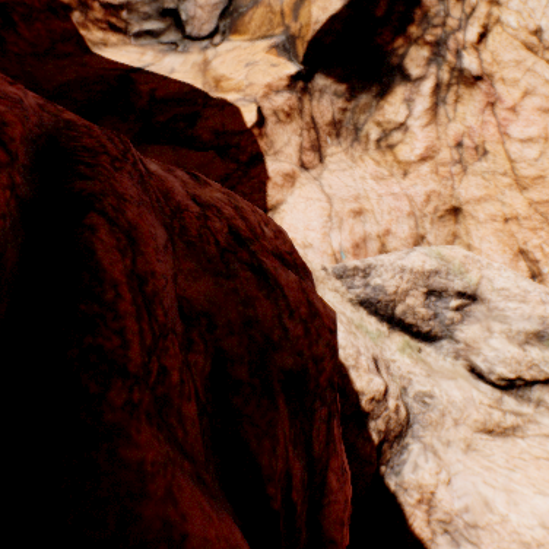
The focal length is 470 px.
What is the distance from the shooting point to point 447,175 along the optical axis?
1259 cm

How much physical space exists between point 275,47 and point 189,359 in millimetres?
11189

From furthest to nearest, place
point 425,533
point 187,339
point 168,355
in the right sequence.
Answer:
point 425,533, point 187,339, point 168,355

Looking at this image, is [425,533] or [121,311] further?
[425,533]

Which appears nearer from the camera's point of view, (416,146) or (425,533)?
(425,533)

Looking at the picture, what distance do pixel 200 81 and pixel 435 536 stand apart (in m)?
10.9

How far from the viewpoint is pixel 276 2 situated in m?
12.6

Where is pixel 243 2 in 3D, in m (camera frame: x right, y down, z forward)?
(-0.97, -8.37, 13.26)

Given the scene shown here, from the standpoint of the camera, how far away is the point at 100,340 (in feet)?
8.43

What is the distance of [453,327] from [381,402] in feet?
6.64

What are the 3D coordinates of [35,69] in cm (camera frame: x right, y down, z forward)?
(-561, -481, 1020)

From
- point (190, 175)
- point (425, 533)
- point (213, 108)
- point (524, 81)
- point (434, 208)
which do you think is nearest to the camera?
point (190, 175)

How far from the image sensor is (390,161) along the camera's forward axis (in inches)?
509

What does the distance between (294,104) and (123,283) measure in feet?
32.7

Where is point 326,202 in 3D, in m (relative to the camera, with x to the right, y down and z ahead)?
(1.16, -1.67, 10.45)

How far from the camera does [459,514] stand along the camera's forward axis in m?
7.27

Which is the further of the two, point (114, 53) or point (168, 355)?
point (114, 53)

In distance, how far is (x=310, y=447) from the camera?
3.72 m

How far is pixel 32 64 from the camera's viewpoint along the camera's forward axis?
33.4 ft

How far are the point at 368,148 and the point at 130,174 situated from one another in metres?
10.9

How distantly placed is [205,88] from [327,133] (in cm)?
357

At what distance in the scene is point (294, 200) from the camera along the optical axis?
9971 mm

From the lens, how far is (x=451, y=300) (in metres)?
8.41
